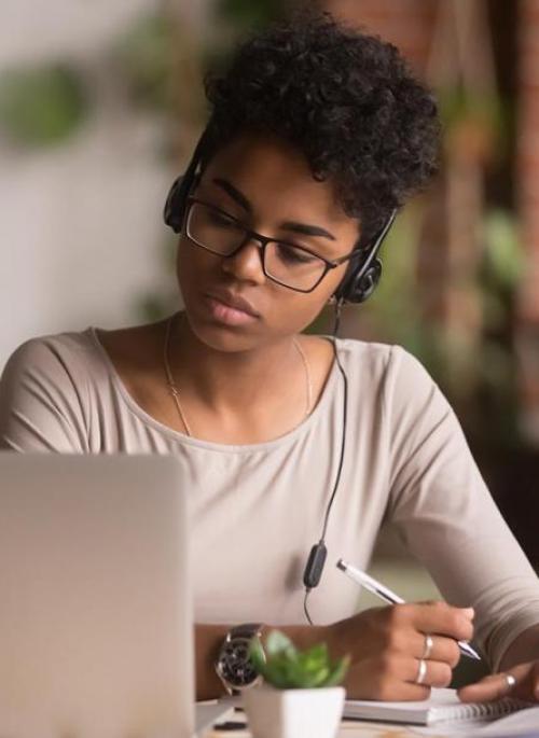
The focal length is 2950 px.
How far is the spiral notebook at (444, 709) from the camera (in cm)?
222.3
